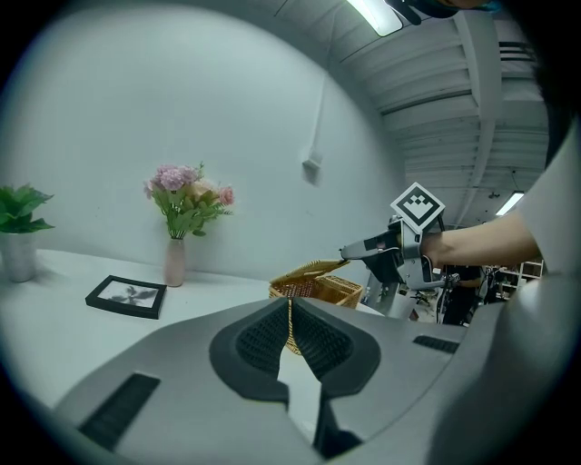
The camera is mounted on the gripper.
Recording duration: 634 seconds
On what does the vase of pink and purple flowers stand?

The vase stands on a white table.

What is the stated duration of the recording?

The stated duration of the recording is 634 seconds.

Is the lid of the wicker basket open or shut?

The lid of the wicker basket is open.

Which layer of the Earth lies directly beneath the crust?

The mantle lies directly beneath the Earth's crust.

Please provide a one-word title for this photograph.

Robotics

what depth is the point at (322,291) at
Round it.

~18 inches

